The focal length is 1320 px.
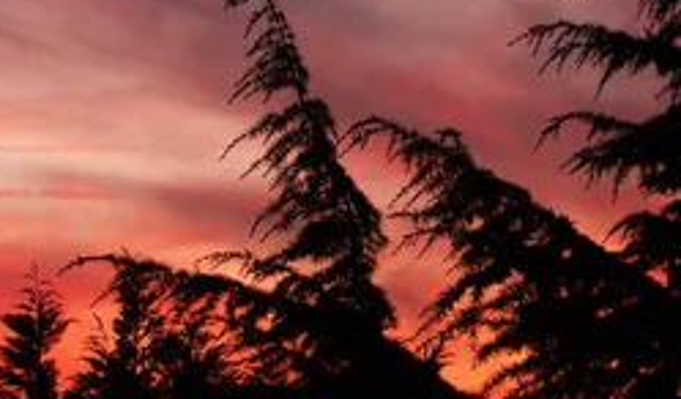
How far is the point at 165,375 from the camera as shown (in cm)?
993

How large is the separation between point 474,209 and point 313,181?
859cm

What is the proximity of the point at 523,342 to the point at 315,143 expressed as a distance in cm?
894

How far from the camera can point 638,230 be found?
1497cm

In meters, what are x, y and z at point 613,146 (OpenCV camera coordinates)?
(2.90, -0.56, 13.90)

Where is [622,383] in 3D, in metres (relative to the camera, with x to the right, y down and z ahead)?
(1.81, 1.19, 8.54)

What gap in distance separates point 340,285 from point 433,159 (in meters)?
8.45

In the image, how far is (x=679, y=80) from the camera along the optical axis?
14372 millimetres

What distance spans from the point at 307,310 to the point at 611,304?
7.36ft

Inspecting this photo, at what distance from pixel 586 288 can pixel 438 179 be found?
1526 mm

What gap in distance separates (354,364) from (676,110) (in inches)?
258

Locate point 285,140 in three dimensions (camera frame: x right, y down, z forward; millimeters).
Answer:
(-716, -771, 17366)

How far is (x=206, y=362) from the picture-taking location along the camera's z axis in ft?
32.2

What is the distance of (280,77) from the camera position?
1754 cm

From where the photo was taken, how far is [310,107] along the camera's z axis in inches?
682

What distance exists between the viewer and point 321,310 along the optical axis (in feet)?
31.5

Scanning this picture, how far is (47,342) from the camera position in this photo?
23.0 m

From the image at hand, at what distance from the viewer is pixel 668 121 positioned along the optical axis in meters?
13.9
